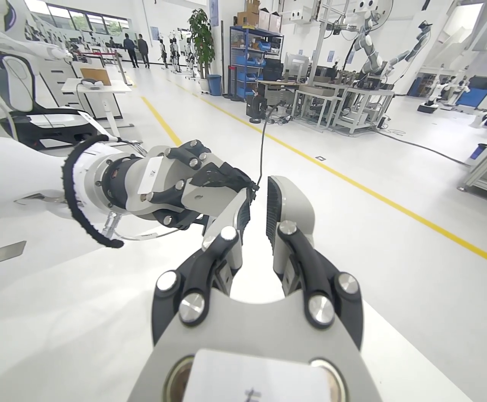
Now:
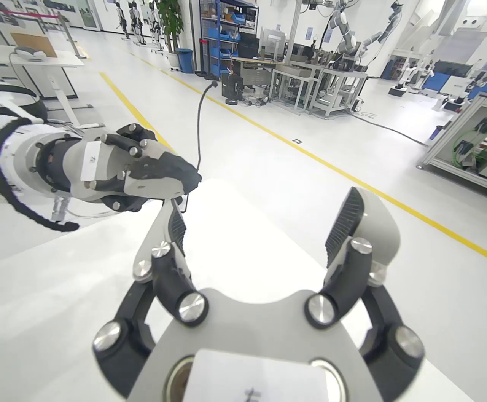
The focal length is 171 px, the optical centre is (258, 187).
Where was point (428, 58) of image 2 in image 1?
[461, 74]
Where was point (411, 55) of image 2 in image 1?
[442, 72]
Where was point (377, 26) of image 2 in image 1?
[403, 45]
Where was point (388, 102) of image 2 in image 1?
[418, 119]
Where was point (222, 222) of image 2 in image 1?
[252, 242]
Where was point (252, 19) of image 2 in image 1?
[277, 47]
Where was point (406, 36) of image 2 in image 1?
[434, 54]
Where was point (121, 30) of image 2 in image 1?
[161, 61]
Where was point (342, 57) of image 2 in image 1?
[366, 76]
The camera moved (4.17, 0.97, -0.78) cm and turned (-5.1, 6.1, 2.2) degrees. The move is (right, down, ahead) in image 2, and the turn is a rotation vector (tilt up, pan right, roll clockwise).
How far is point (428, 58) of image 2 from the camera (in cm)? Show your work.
Same point in image 1: (461, 74)
Lens distortion: small
Without the rotation = (461, 74) rotated by (5.1, -6.1, -2.2) degrees = (428, 58)
Disparity in x = 428 - 428 = 0 px, too small to triangulate
Depth ≈ 475.8 cm
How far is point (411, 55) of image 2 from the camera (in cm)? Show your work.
Same point in image 1: (442, 72)
Lens distortion: small
Without the rotation = (442, 72) rotated by (5.1, -6.1, -2.2) degrees = (412, 55)
Disparity in x = 412 - 411 = 1 px, too small to triangulate
Depth ≈ 499.5 cm
